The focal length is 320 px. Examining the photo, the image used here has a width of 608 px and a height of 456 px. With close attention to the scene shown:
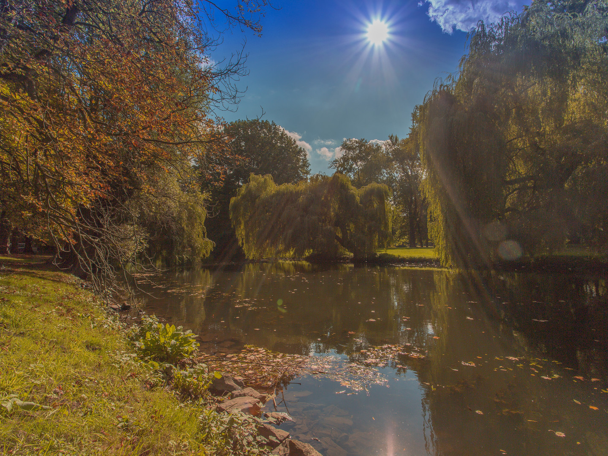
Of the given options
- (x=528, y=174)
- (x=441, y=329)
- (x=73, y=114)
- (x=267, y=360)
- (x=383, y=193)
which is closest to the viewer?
(x=73, y=114)

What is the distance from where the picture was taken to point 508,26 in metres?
10.9

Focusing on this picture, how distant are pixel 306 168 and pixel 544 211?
31484 mm

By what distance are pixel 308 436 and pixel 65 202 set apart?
6.13 m

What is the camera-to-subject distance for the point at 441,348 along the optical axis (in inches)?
212

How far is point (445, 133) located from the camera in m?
11.0

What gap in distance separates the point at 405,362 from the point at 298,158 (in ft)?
119

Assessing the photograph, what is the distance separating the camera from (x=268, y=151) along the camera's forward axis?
119 feet

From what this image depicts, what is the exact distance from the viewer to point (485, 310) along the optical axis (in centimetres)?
787

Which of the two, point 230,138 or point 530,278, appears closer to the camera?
point 230,138

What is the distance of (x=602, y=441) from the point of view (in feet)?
9.62

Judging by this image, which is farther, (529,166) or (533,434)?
(529,166)

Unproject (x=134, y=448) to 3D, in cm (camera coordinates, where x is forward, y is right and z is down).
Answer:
(201, -106, 138)

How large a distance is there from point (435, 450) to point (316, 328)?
4052 mm

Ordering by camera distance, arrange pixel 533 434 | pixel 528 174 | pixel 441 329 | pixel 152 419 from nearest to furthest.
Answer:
pixel 152 419 → pixel 533 434 → pixel 441 329 → pixel 528 174

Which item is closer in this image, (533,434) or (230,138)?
(533,434)

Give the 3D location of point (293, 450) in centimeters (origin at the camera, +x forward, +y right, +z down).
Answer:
(266, -8, 187)

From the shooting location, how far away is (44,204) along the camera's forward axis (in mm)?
3686

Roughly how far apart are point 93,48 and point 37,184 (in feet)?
6.46

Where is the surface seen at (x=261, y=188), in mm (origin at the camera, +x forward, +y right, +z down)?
(21923, -2866, -2679)

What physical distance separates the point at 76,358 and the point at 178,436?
1.48 m

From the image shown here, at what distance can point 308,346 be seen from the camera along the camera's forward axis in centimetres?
572

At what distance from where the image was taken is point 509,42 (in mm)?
10804
